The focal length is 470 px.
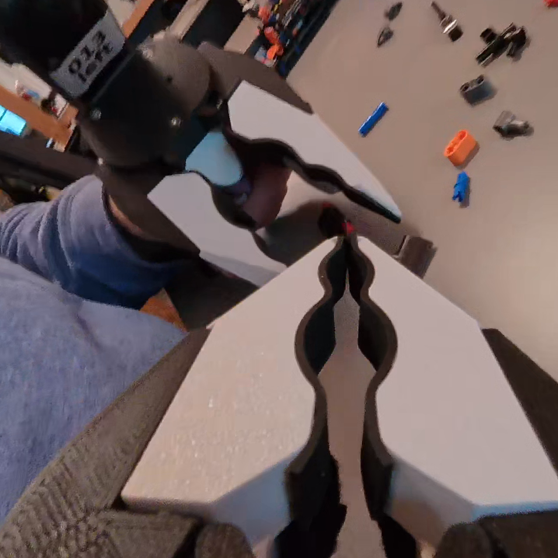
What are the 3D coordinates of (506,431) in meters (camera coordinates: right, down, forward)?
(0.036, 0.024, 0.069)

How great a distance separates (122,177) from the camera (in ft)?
0.80

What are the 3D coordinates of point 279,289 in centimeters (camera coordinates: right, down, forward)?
(0.1, 0.3, 10.7)

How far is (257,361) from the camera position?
88 millimetres

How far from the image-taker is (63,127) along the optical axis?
4860mm

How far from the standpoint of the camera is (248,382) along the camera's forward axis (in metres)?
0.08

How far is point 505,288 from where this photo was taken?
0.16 meters

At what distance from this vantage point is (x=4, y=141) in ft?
3.88

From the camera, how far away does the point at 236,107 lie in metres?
0.23

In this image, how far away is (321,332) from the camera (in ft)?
0.34

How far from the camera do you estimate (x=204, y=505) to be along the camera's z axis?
6.5cm

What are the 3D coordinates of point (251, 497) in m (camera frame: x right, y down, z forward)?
(-0.003, 0.031, 0.066)
